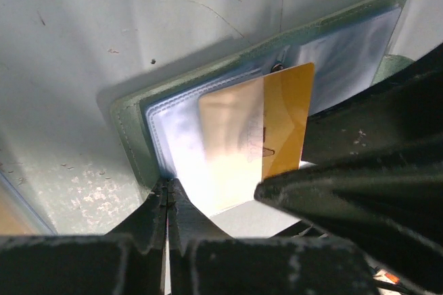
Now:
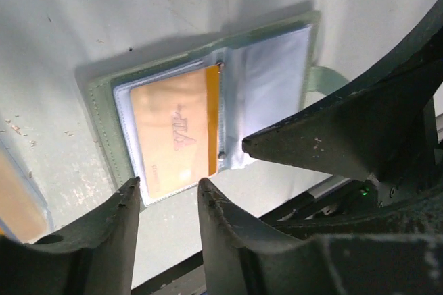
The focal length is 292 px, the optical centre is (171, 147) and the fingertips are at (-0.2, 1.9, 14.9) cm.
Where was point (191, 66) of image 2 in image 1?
[242, 72]
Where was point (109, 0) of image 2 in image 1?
out of view
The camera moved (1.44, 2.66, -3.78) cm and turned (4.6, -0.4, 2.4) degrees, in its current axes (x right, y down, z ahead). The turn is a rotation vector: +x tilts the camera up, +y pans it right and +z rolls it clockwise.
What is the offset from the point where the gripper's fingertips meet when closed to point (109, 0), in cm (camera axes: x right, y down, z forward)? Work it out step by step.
Same point in image 1: out of view, so can't triangulate
Depth ≈ 13.2 cm
Right of the camera = (x − centre x) × depth ÷ focal length = (109 − 171) × 13.2 ÷ 292 = -2.8 cm
Down from the camera = (y − centre y) × depth ÷ focal length = (0 − 147) × 13.2 ÷ 292 = -6.6 cm
Offset = (right, down, depth) − fingertips = (-2.8, -6.6, 13.2) − (-0.2, 1.9, 14.9) = (-2.6, -8.5, -1.7) cm
Would the fingertips close on that exact spot? no
